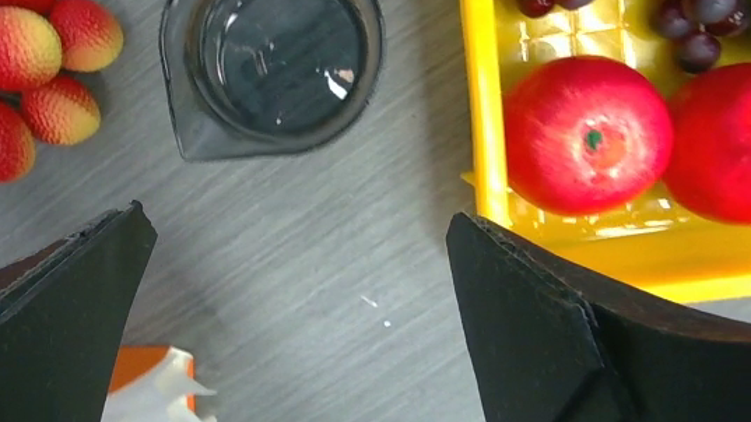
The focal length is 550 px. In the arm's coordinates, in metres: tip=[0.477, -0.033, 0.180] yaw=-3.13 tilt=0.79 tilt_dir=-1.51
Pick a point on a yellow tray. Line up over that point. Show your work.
Yellow tray: pixel (651, 245)
Spot straight below the gripper: (314, 164)
Offset right in the image: about 0.179 m
Offset up in the image: about -0.040 m
Image right, in the arm's axes = (cos(yaw), sin(yaw)) = (cos(-3.13), sin(-3.13)) = (-1.000, -0.012)
Image up, in the arm's axes = (-sin(yaw), cos(yaw)) = (0.012, -1.000)
Move = offset right * image right + offset up * image up = 0.179 * (-1.000, -0.012) + (-0.040) * (0.012, -1.000) = (-0.179, 0.038) m
Target = tip + move = (0.477, -0.033) + (-0.179, 0.038) = (0.298, 0.005) m
Length of the move = sqrt((-0.179)^2 + 0.038^2) = 0.183 m
Lined up to begin with (within 0.02 m)? 0.183 >= 0.02, so no
